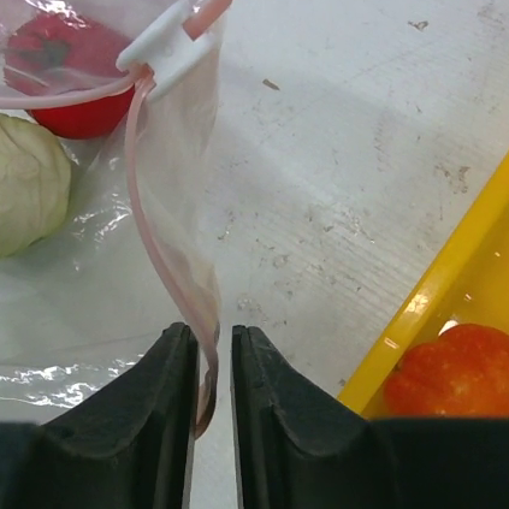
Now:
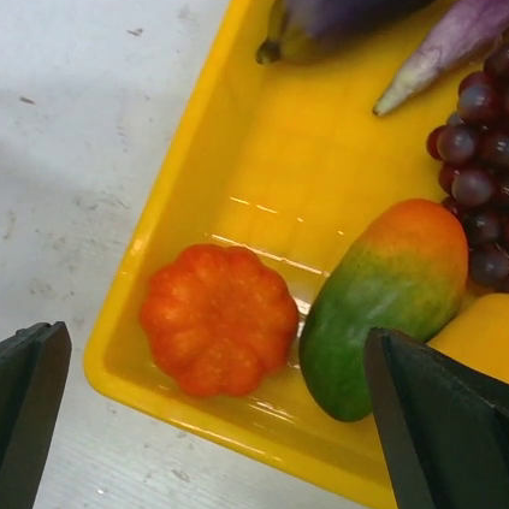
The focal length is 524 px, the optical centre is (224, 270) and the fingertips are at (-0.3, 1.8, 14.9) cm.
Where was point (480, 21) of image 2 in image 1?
out of view
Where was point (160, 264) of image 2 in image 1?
[426, 335]
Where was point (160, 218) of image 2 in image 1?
[447, 287]
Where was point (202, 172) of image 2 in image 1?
[496, 231]
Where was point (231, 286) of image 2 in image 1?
out of view
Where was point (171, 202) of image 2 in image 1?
[462, 269]
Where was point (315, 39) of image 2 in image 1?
out of view
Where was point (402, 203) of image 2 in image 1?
out of view
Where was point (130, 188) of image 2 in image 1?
[377, 215]
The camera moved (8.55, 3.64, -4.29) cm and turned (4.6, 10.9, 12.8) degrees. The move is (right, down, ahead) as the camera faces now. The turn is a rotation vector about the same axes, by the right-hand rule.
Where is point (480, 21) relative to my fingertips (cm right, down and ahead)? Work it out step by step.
In image 1: out of view, so can't triangulate
Depth ≈ 29.4 cm
Right of the camera ≈ 14.6 cm
Down from the camera ≈ -14.2 cm
Offset = (right, down, depth) − fingertips = (14.6, -14.2, 29.4) − (-0.3, 1.8, 14.9) = (14.9, -16.0, 14.5) cm
Between the fingers? no
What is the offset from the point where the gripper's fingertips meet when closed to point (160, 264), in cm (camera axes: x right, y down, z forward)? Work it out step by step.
In image 1: (426, 335)
Lens distortion: small
Corrected for the turn = (426, 335) rotated by (-4.6, -10.9, -12.8) degrees = (333, 339)
Disparity in x = 333 − 160 = 173 px
Pixels from centre = 333 − 224 = 109 px
Depth = (focal length × move right − pixels from centre × move ahead) / disparity = (524 × 8.55 − 109 × (-4.29)) / 173 = (4480.2 − (-467.61)) / 173 = 4947.81 / 173 = 28.6 cm
Right of the camera = (x − centre x) × depth / focal length = (160 − 224) × 28.6 / 524 = -3.5 cm
Down from the camera = (y − centre y) × depth / focal length = (264 − 270) × 28.6 / 524 = -0.3 cm
Offset = (right, down, depth) − fingertips = (-3.5, -0.3, 28.6) − (-0.3, 1.8, 14.9) = (-3.2, -2.1, 13.7) cm
Between the fingers? no
